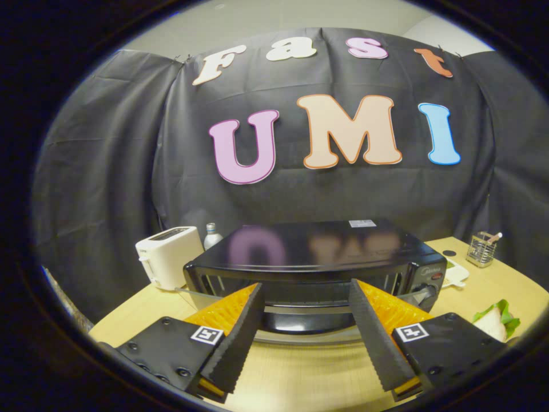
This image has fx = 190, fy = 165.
Prompt: Would you say the point at column 267, row 187 is behind the point at column 389, row 299, depth-wise, from the camera's view? (Y/N)
Response: Y

Prompt: How much deeper does the point at column 362, row 217 sit in the image than the point at column 393, row 325?
Response: Approximately 54.9 centimetres

Prompt: How far does the point at column 285, row 195 lie from the point of view of this shot?
Response: Approximately 66.7 centimetres

Prompt: How far does the point at column 193, row 149 lie from the point of view of this shot?
Response: Approximately 72.5 centimetres

Prompt: How far is the point at column 285, row 113 from me, looking through this camera?
Response: Approximately 60.8 centimetres

Prompt: Measure the straight-line distance from the point at column 285, row 195 to the point at column 285, row 113.
Response: Approximately 35.3 centimetres

